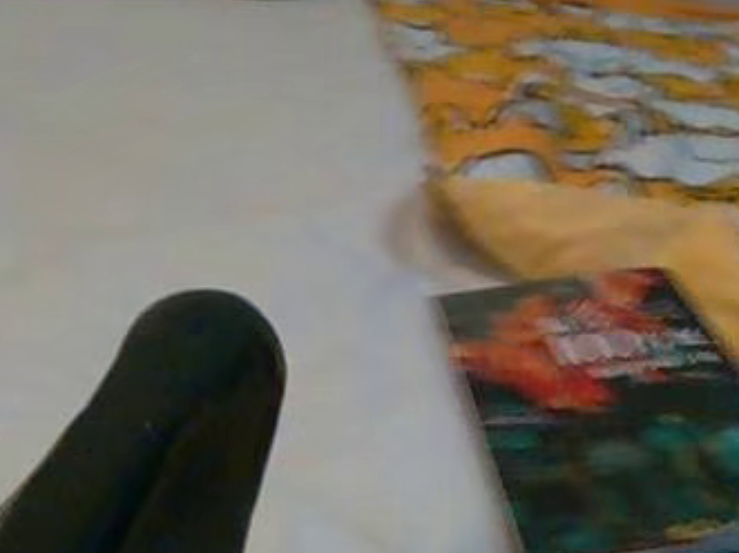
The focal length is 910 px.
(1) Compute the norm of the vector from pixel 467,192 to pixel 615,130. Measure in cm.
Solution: 28.0 centimeters
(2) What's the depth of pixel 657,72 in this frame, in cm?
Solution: 97.2 centimeters
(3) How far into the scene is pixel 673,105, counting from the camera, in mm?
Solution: 866 millimeters
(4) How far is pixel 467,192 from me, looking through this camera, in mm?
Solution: 546 millimeters
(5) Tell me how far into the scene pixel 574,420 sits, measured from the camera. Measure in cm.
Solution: 38.9 centimeters
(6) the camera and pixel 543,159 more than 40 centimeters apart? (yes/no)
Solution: yes
